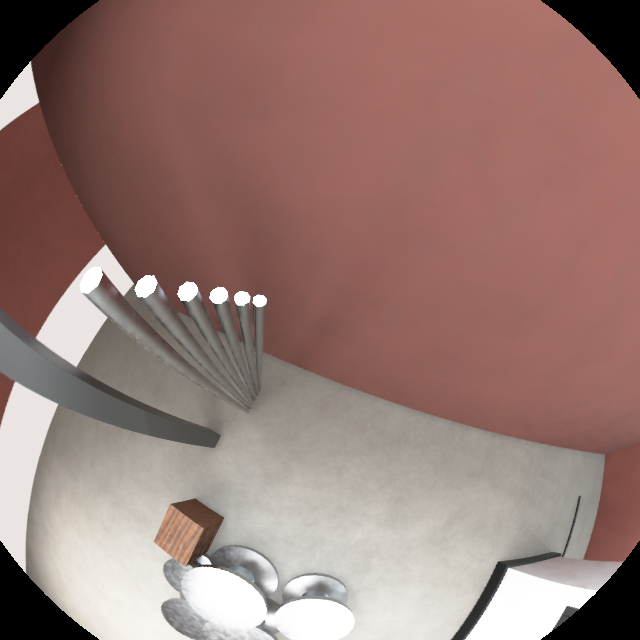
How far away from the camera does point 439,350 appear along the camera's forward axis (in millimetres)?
1189

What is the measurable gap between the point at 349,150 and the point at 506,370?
4.524 feet

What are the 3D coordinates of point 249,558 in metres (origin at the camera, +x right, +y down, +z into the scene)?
(-0.629, 2.128, 1.237)

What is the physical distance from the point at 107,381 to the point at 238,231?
297.4 cm

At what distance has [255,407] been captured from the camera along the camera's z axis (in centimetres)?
213.9

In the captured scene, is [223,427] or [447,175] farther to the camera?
[223,427]

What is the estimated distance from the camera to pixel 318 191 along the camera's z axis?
0.742 meters

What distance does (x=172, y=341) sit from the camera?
2.518 metres

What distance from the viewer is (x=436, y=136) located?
43.6 cm

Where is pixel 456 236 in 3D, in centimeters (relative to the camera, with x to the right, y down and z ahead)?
(45.5, -27.9, 65.5)

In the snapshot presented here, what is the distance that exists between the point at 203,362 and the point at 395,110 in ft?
2.731

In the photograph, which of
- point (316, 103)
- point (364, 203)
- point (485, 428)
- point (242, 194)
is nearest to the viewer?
point (316, 103)

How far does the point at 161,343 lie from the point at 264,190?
2.404ft

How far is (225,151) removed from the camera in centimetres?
70.2

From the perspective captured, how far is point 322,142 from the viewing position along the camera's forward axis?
1.907 ft

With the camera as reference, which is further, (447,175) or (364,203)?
(364,203)

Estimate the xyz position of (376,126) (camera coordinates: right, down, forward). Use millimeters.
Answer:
(157, -539, 482)

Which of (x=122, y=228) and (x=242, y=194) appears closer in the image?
(x=242, y=194)

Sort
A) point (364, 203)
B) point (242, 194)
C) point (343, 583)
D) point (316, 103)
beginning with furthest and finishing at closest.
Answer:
point (343, 583) → point (242, 194) → point (364, 203) → point (316, 103)

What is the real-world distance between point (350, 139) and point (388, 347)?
44.87 inches

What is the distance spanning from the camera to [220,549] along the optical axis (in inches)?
49.79

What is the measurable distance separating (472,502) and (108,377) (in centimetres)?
460.4

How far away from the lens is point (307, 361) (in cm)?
213.4
